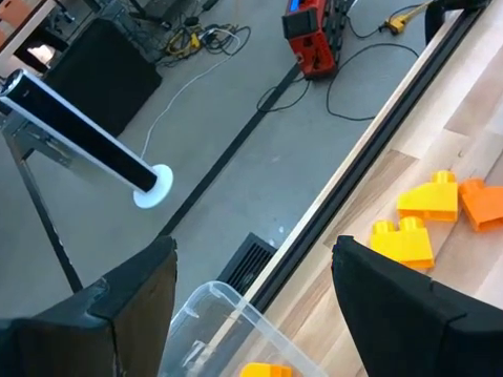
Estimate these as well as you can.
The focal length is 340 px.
Distance from the fingertips to the little yellow block seen at 402,245: 0.35m.
